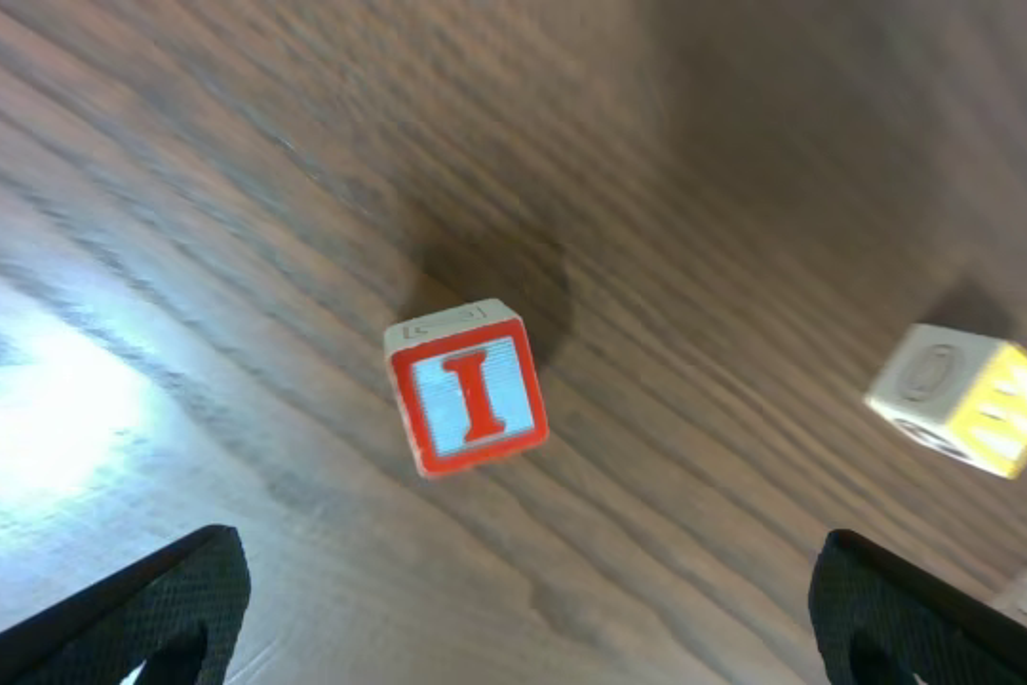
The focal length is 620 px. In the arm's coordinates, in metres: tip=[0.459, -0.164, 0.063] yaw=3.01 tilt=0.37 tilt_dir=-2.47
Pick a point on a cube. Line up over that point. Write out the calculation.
Cube: pixel (463, 368)
Going straight down, the gripper lands at: (469, 460)
Gap right in the image ≈ -0.002 m
Gap up in the image ≈ 0.021 m
Image right, in the arm's axes = (cos(yaw), sin(yaw)) = (cos(3.01), sin(3.01)) = (-0.991, 0.131)
Image up, in the arm's axes = (-sin(yaw), cos(yaw)) = (-0.131, -0.991)
Move = gap right * image right + gap up * image up = -0.002 * (-0.991, 0.131) + 0.021 * (-0.131, -0.991) = (-0.001, -0.021) m
Target = tip + move = (0.459, -0.164) + (-0.001, -0.021) = (0.458, -0.185) m
Length of the move = sqrt((-0.001)^2 + (-0.021)^2) = 0.021 m
Lined up already (within 0.02 m)? 0.021 >= 0.02, so no
